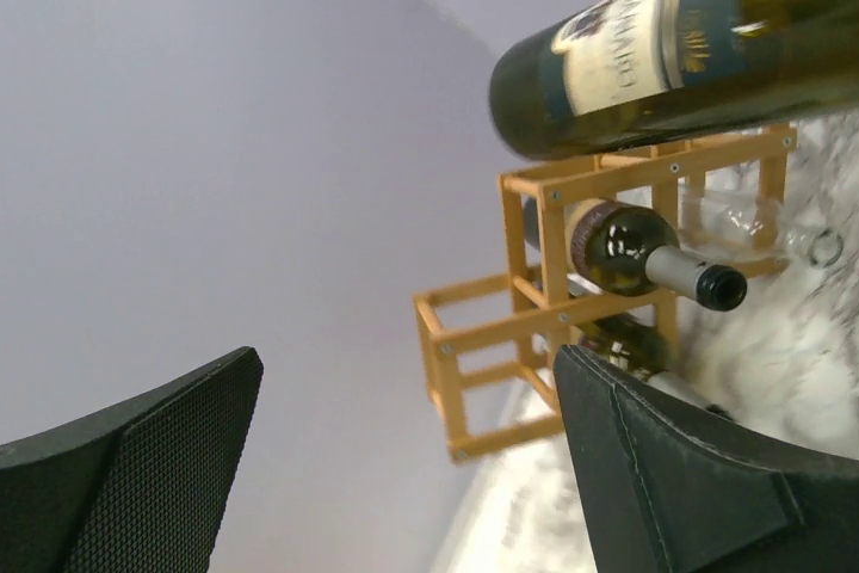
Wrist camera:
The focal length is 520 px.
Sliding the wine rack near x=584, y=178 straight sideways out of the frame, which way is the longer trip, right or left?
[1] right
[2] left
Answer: 2
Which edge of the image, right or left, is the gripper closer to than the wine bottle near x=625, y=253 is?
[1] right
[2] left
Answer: 2
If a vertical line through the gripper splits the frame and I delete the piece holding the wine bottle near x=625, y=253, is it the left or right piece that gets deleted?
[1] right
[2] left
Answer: 1
